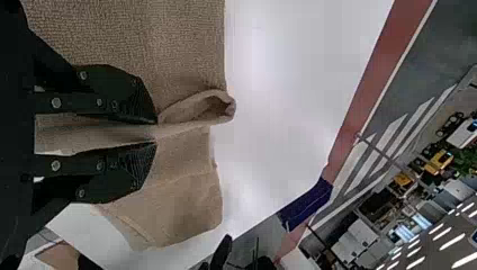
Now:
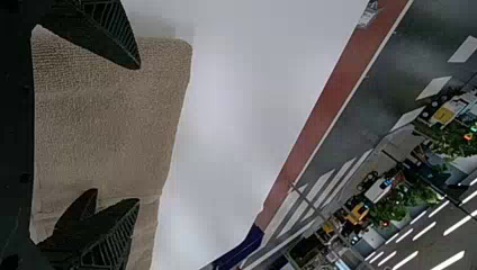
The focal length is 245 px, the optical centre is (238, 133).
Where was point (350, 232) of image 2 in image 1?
[429, 183]
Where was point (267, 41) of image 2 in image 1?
out of view
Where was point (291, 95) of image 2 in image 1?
out of view
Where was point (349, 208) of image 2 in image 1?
[427, 157]
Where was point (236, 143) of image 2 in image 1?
[299, 21]
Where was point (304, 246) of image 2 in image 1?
[376, 201]
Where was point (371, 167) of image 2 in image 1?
[454, 107]
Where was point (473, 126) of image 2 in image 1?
out of view
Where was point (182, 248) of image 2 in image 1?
[246, 190]
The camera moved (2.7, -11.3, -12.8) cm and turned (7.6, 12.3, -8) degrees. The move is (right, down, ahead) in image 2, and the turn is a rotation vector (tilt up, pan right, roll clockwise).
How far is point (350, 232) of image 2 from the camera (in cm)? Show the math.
Match in image 1: (429, 183)
Lens distortion: small
Without the rotation = (429, 183) rotated by (-7.6, -12.3, 8) degrees = (352, 230)
Disparity in x = 352 − 350 = 2 px, too small to triangulate
Depth by eye ≈ 862.8 cm
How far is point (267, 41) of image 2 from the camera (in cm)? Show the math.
Match in image 1: out of view, so can't triangulate
Depth by eye ≈ 34.5 cm
